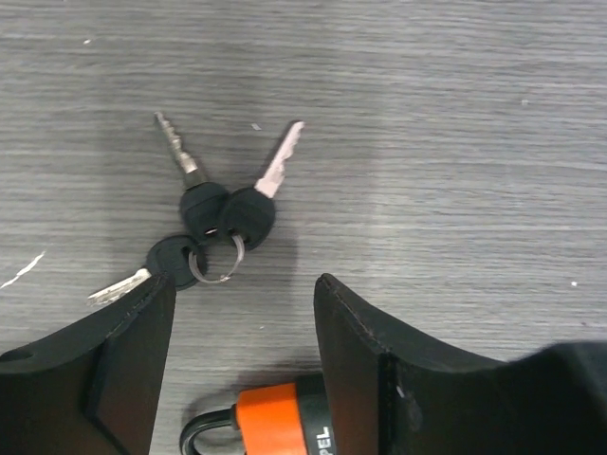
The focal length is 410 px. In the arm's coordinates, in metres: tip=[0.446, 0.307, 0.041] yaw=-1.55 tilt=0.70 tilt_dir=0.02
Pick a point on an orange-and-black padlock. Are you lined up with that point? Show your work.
Orange-and-black padlock: at (279, 414)
Going straight down, the gripper lands at: (242, 266)
Offset right in the image ≈ 0.016 m
Offset up in the image ≈ -0.059 m
Image right, in the arm's axes = (cos(yaw), sin(yaw)) = (cos(-1.55), sin(-1.55)) = (0.021, -1.000)
Image up, in the arm's axes = (-sin(yaw), cos(yaw)) = (1.000, 0.021)
Move = offset right × image right + offset up × image up = 0.016 × (0.021, -1.000) + (-0.059) × (1.000, 0.021) = (-0.059, -0.017) m
Goal = tip + move = (0.446, 0.307) + (-0.059, -0.017) = (0.387, 0.290) m
Distance to move = √((-0.059)² + (-0.017)²) = 0.061 m
Lined up (within 0.02 m)? 0.061 ≥ 0.02, so no
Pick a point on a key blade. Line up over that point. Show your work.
Key blade: at (267, 184)
Going straight down, the gripper lands at: (242, 266)
Offset right in the image ≈ 0.010 m
Offset up in the image ≈ 0.034 m
Image right, in the arm's axes = (cos(yaw), sin(yaw)) = (cos(-1.55), sin(-1.55)) = (0.021, -1.000)
Image up, in the arm's axes = (-sin(yaw), cos(yaw)) = (1.000, 0.021)
Move = offset right × image right + offset up × image up = 0.010 × (0.021, -1.000) + 0.034 × (1.000, 0.021) = (0.034, -0.009) m
Goal = tip + move = (0.446, 0.307) + (0.034, -0.009) = (0.480, 0.298) m
Distance to move = √(0.034² + (-0.009)²) = 0.035 m
Lined up before moving (within 0.02 m)? 0.035 ≥ 0.02, so no
